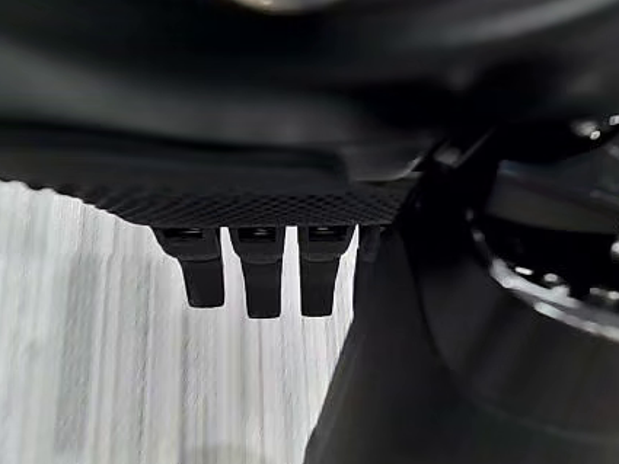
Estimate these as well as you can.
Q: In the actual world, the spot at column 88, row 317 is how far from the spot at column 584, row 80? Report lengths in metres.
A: Best guess: 0.643 metres.
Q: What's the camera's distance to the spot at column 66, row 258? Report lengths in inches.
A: The camera is 24.2 inches from the spot at column 66, row 258.
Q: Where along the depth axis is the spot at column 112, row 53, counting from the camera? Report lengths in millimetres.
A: Around 51 millimetres.
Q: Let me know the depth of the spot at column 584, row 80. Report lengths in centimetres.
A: About 5.4 centimetres from the camera.
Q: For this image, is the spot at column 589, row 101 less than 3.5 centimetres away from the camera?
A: no
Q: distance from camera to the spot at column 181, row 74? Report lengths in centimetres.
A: Roughly 5.3 centimetres.
